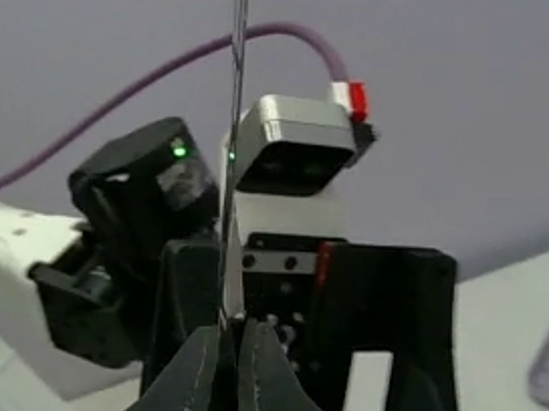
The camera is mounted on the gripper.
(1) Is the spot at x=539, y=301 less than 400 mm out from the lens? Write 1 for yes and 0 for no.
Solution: 0
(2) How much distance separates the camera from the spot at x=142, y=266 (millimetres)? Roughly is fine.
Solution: 417 mm
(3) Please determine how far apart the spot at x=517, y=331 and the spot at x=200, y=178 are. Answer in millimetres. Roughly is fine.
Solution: 527 mm
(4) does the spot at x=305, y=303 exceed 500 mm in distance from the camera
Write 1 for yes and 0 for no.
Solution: 0
